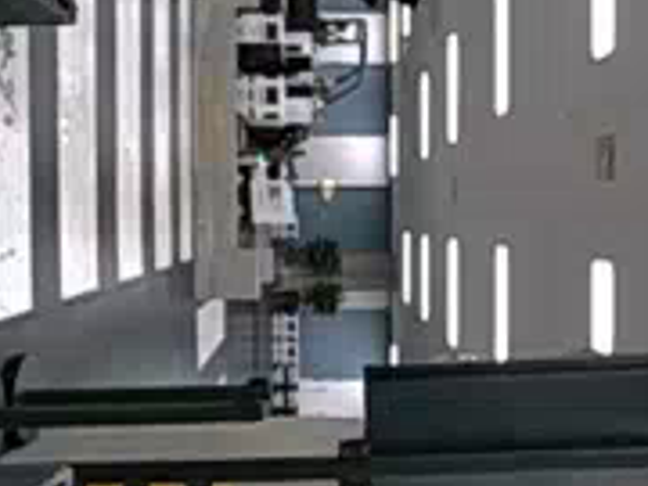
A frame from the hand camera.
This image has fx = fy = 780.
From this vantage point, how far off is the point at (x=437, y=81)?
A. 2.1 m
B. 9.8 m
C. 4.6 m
B
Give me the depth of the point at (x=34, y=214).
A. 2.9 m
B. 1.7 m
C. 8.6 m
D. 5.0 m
A
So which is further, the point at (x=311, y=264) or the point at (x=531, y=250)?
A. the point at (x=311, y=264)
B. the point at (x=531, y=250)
A
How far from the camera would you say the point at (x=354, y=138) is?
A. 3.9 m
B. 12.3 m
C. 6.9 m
B
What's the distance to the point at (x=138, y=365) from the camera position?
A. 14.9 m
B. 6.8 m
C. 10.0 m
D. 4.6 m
D
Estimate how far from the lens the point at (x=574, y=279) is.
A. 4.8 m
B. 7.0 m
A
